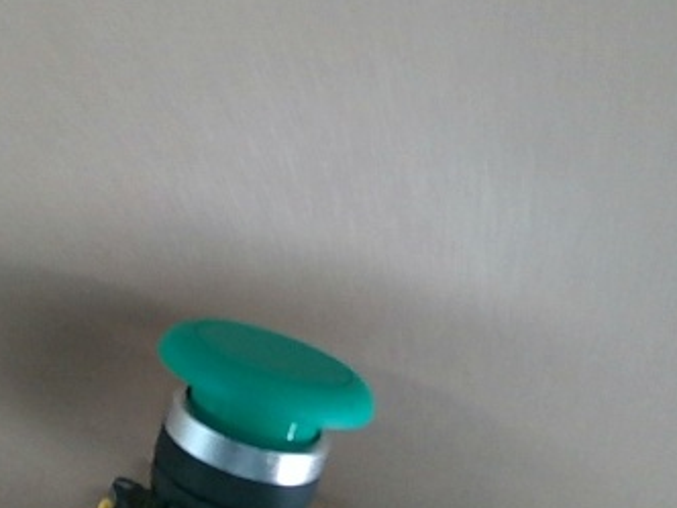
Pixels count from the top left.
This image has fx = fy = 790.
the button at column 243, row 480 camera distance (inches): 5.3
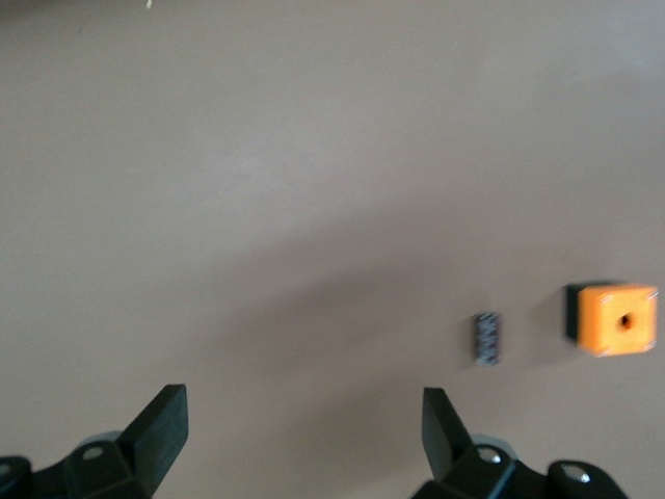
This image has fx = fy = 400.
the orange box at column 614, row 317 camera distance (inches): 19.3
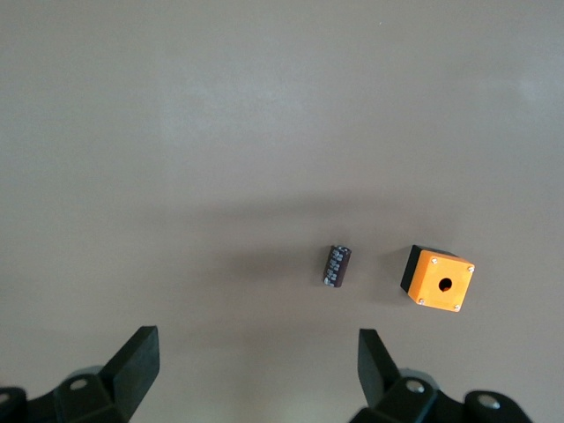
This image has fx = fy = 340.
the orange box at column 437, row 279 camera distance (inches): 20.2
